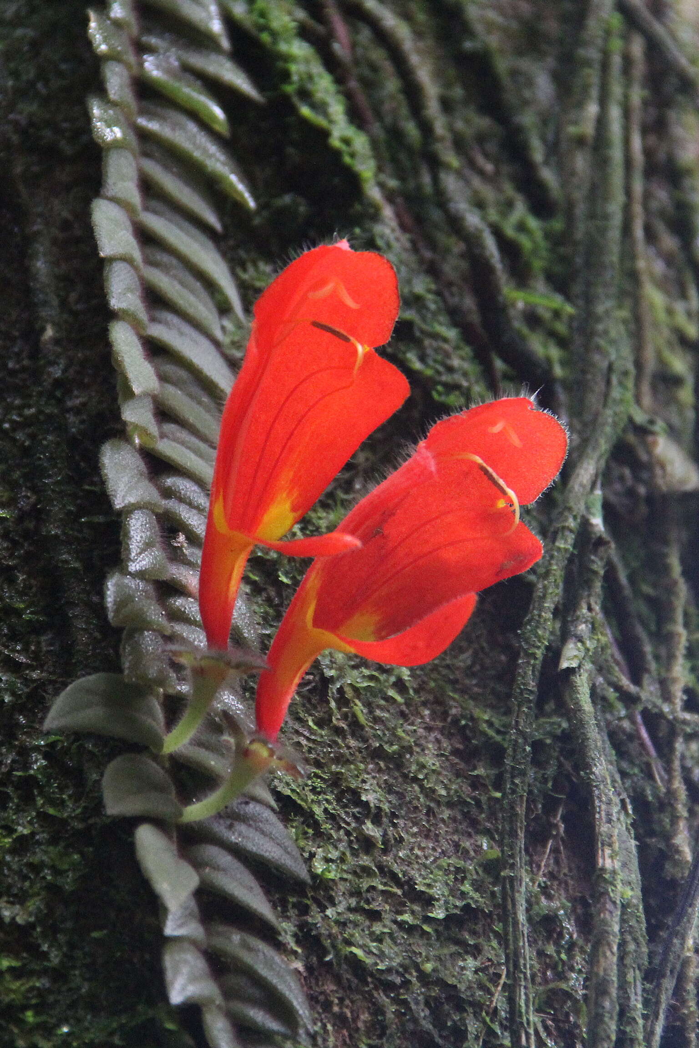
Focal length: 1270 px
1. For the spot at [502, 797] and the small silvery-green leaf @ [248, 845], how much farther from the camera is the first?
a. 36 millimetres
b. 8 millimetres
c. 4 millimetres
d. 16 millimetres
a. 36 millimetres
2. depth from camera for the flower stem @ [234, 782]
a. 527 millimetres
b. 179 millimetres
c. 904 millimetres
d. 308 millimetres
b. 179 millimetres
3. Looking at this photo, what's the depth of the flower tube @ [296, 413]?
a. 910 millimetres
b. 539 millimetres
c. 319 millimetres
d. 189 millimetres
d. 189 millimetres
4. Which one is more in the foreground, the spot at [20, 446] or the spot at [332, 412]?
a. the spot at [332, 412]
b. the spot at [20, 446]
a. the spot at [332, 412]
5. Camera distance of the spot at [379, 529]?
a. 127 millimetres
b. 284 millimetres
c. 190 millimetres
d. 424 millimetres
c. 190 millimetres
